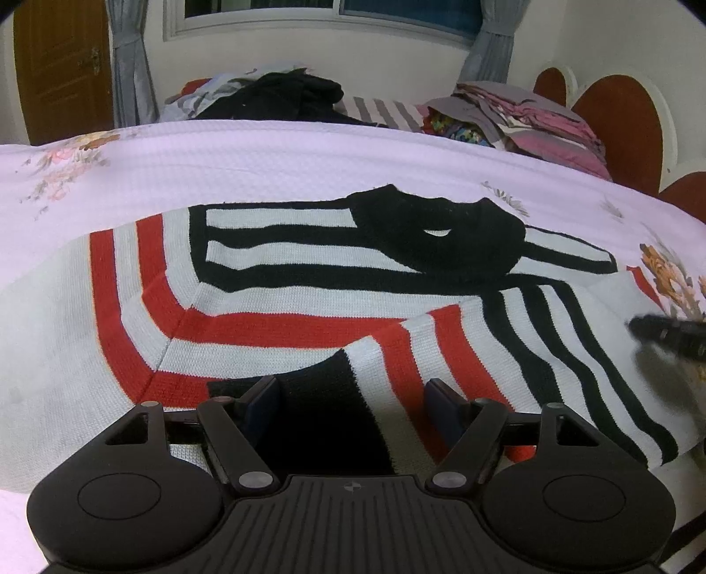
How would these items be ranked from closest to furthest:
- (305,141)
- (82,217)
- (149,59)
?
(82,217), (305,141), (149,59)

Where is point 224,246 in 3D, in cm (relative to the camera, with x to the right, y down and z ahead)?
(-8.5, -3.9, 20.3)

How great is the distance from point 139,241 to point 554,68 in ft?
6.388

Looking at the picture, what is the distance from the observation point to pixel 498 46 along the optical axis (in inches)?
46.78

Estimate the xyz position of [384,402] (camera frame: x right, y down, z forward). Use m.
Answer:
(0.014, 0.044, 0.144)

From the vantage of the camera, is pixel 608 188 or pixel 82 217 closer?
pixel 82 217

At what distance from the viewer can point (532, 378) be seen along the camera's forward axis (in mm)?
159

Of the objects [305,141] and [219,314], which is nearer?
[219,314]

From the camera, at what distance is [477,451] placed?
71 millimetres

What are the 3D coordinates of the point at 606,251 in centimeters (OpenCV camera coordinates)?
(26.5, -5.7, 27.0)

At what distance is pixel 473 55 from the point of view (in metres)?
1.273

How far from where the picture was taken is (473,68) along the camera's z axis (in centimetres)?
131.5

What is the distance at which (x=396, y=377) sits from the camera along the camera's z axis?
0.152 metres

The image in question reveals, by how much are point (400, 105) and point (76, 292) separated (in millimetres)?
1658

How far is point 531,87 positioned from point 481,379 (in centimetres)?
200.9

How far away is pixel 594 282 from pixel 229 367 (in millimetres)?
291

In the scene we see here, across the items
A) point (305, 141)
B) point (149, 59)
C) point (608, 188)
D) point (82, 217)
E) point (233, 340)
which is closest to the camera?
point (233, 340)

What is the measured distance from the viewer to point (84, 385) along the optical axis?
127 mm

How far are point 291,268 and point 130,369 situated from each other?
0.113 m

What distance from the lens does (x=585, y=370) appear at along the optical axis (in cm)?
16.7

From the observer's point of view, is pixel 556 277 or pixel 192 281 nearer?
pixel 192 281

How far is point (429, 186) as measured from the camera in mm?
296
